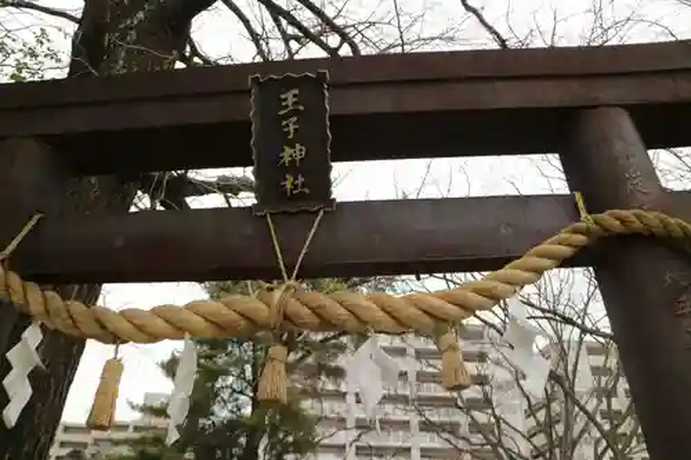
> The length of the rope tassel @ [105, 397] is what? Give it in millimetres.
In the real world, the longest dimension of the rope tassel @ [105, 397] is about 267 mm.
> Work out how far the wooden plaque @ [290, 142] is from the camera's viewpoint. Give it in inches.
The z-distance from the camera to the wooden plaque @ [290, 142] is 161.0 in.
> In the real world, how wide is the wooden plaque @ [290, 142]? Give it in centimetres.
Width-wise, the wooden plaque @ [290, 142] comes in at 32.4 cm.
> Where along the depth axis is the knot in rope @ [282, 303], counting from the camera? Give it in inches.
The distance from the camera to the knot in rope @ [282, 303] is 137.2 in.
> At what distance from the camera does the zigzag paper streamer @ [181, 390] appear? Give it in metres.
The distance from the camera to the zigzag paper streamer @ [181, 390] is 3.651 m.
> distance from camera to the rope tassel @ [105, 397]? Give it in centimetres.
The depth of the rope tassel @ [105, 397] is 351.9 cm.
